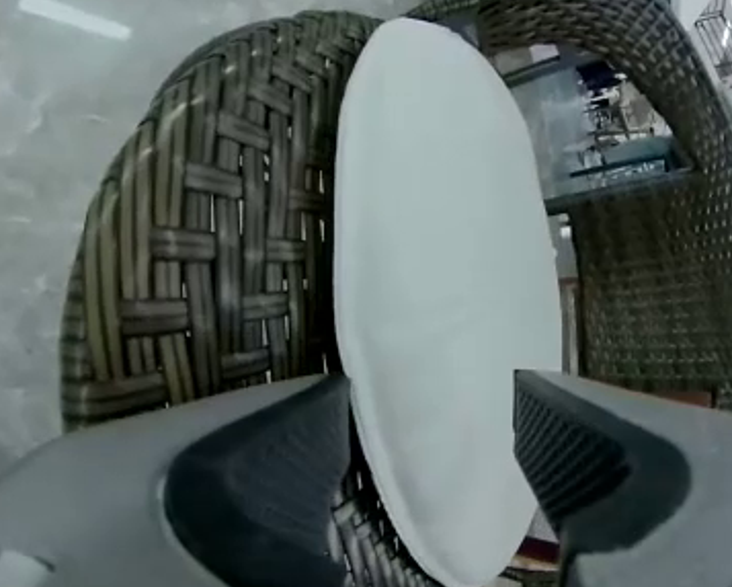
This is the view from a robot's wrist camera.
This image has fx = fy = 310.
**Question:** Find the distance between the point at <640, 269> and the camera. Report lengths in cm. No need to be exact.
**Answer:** 29 cm

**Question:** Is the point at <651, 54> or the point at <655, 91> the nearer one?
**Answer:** the point at <651, 54>

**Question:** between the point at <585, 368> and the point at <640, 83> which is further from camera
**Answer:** the point at <585, 368>

